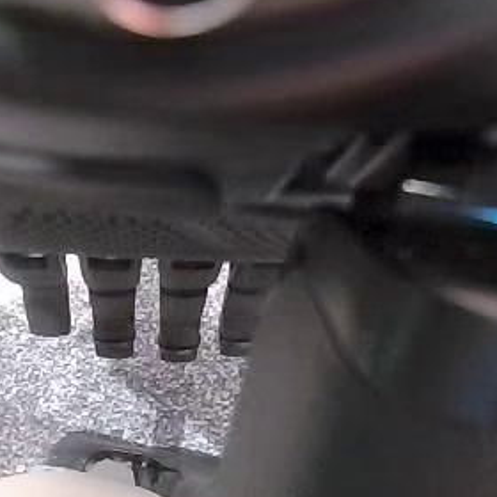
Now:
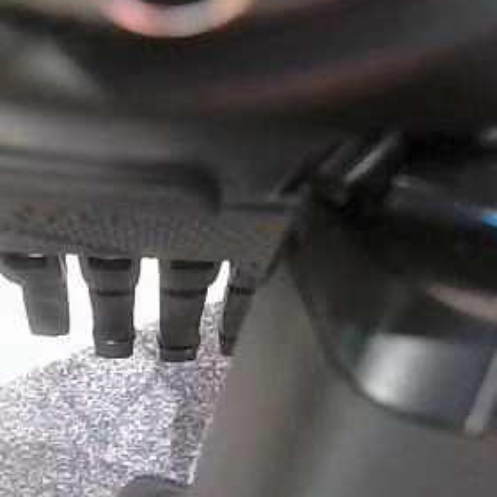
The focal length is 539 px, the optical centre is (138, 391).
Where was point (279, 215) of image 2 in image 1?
on the gripper
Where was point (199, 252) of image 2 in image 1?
on the gripper
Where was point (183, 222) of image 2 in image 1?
on the gripper
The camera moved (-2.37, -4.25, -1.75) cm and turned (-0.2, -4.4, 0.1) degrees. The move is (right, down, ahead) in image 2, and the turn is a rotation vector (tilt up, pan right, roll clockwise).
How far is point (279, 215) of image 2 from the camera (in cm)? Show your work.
In image 1: it moves with the camera, so can't triangulate
Estimated depth: about 7.9 cm
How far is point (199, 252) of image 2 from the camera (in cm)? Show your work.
In image 1: it moves with the camera, so can't triangulate
Estimated depth: about 9.4 cm
